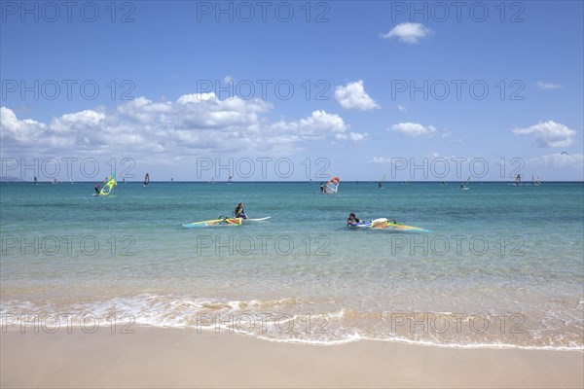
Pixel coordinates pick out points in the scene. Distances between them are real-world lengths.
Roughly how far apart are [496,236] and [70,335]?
65.3 ft

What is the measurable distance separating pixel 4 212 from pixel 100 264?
31.3m

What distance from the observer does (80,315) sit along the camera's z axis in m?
8.62

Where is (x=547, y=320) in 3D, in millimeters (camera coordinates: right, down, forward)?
(5240, 2585, 8312)

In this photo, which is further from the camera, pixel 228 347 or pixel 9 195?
pixel 9 195

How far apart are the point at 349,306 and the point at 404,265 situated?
17.4ft

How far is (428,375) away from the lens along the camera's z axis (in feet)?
19.6

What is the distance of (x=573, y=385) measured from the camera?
5738 mm

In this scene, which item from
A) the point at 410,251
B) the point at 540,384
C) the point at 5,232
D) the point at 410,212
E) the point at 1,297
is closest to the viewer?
the point at 540,384

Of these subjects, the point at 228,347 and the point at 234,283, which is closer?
the point at 228,347

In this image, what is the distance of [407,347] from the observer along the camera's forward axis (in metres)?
6.98

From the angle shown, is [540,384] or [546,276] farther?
[546,276]

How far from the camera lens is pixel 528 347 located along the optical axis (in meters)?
6.99

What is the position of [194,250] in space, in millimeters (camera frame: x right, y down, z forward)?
(-4058, 2322, 16812)

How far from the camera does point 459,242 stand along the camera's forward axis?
1880cm

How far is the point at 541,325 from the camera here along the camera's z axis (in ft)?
26.3

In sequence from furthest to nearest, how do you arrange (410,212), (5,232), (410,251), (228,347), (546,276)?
(410,212) > (5,232) > (410,251) > (546,276) > (228,347)

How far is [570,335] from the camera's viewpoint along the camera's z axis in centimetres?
753

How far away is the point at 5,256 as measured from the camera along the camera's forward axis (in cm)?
1521

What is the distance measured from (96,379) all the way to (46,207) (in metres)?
46.2

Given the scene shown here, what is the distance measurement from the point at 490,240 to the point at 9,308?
19.0 metres

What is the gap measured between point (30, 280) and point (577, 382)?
1297cm

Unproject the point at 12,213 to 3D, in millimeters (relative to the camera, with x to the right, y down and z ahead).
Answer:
(-25375, 1721, 36750)
